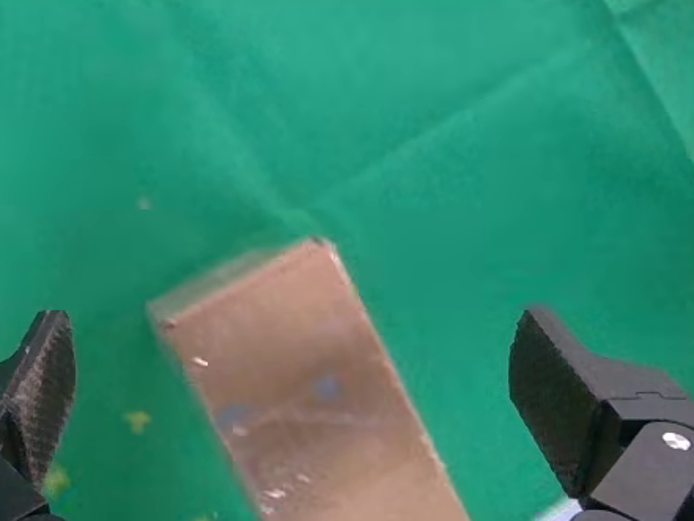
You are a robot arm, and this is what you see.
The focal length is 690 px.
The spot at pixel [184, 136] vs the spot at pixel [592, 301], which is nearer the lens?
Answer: The spot at pixel [184, 136].
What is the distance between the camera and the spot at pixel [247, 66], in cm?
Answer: 40.5 cm.
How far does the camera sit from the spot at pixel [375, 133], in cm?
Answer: 43.3 cm.
